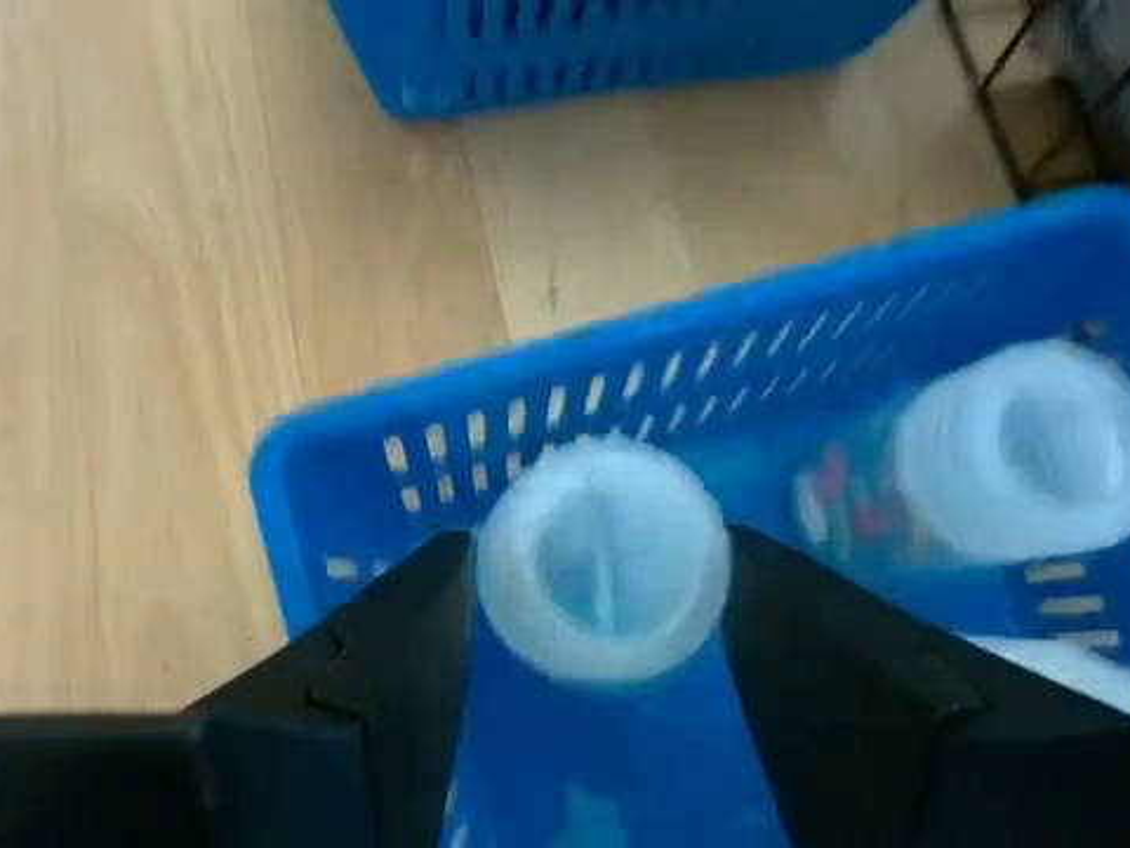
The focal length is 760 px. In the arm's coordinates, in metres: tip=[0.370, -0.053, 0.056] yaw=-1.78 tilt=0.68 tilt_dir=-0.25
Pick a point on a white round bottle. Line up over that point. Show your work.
White round bottle: at (599, 566)
Where the gripper would land: (598, 557)
Offset right in the picture ≈ 0.000 m
Offset up in the picture ≈ -0.003 m
Picture right, in the arm's axes = (cos(yaw), sin(yaw)) = (cos(-1.78), sin(-1.78)) = (-0.208, -0.978)
Picture up, in the arm's axes = (-sin(yaw), cos(yaw)) = (0.978, -0.208)
Move = offset right × picture right + offset up × picture up = 0.000 × (-0.208, -0.978) + (-0.003) × (0.978, -0.208) = (-0.003, 0.001) m
Goal = tip + move = (0.370, -0.053) + (-0.003, 0.001) = (0.367, -0.052) m
Distance to move = √((-0.003)² + 0.001²) = 0.003 m
Lined up to begin with (within 0.02 m)? 0.003 < 0.02, so yes
